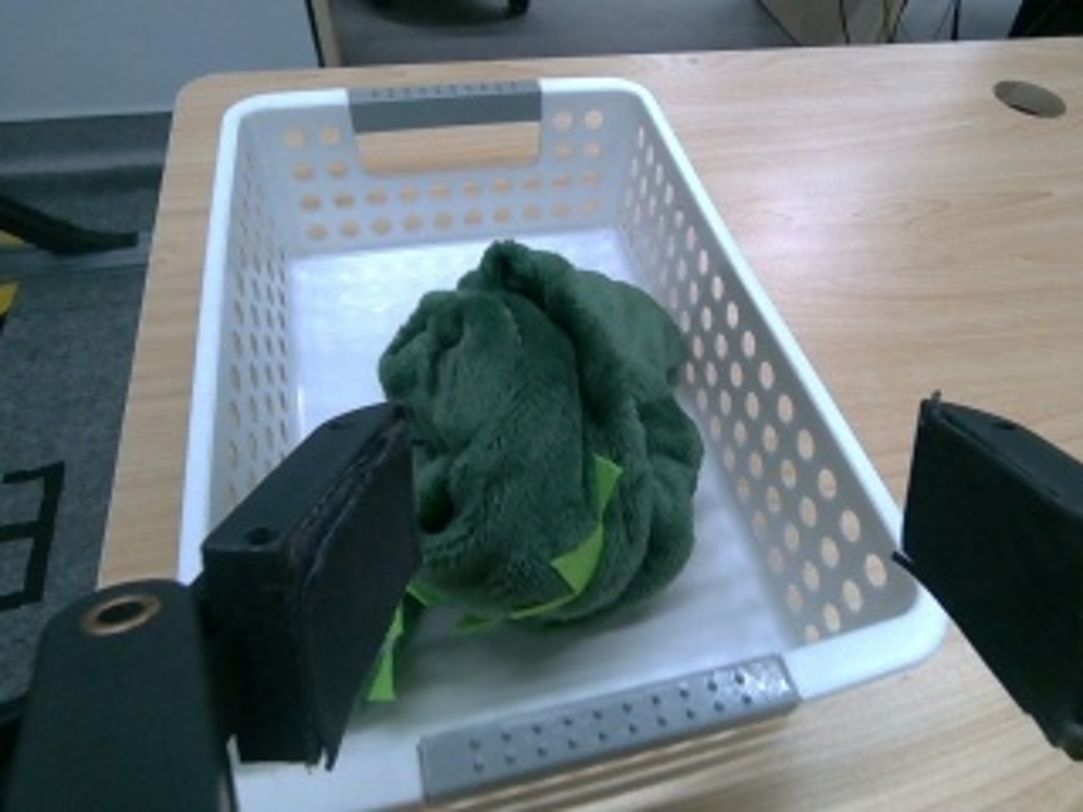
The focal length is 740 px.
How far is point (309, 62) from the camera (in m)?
1.346
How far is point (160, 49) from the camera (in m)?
1.257
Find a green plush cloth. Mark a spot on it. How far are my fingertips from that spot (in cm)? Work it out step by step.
Where the fingertips would meet: pixel (648, 455), depth ≈ 11.4 cm
Green plush cloth: pixel (533, 360), depth ≈ 19.0 cm
Ahead = object depth - fingertip depth = 19.0 - 11.4 = 7.6 cm
Right of the fingertips ≈ -2.3 cm
Down from the fingertips ≈ -1.9 cm
Distance = √(ahead² + right² + down²) = √(7.6² + (-2.3)² + (-1.9)²) = 8.2 cm
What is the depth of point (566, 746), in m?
0.149
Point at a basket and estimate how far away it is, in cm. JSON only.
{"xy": [793, 617], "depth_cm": 23.8}
